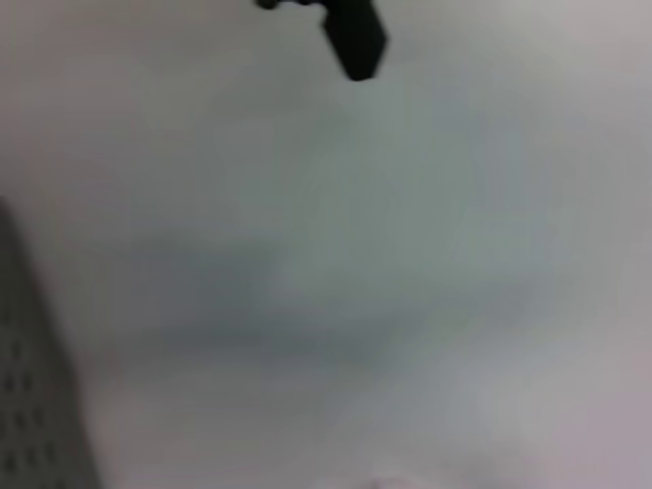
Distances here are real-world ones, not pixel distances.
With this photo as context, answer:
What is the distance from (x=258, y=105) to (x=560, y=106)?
10.7 cm

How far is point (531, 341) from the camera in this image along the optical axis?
0.206 m

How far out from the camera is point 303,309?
21.1 cm

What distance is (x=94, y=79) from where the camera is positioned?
0.231m

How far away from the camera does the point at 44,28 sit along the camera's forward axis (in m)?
0.236

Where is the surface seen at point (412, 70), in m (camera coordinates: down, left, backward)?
(-0.064, -0.034, -0.225)

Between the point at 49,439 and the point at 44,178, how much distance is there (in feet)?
0.314

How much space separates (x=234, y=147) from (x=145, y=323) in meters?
0.069

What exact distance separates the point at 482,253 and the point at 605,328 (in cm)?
4.6

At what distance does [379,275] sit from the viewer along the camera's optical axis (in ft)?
0.696

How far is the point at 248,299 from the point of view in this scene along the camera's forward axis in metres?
0.212

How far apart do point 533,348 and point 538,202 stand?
50 mm

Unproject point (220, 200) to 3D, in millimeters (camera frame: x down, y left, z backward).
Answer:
(-17, 35, -220)

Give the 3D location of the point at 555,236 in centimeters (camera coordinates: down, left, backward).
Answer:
(-0.4, -8.0, -21.2)

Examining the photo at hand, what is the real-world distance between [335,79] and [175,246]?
8.3cm

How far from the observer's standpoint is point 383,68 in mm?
226

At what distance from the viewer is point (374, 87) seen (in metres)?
0.225

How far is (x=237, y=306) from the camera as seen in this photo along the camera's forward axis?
0.696ft
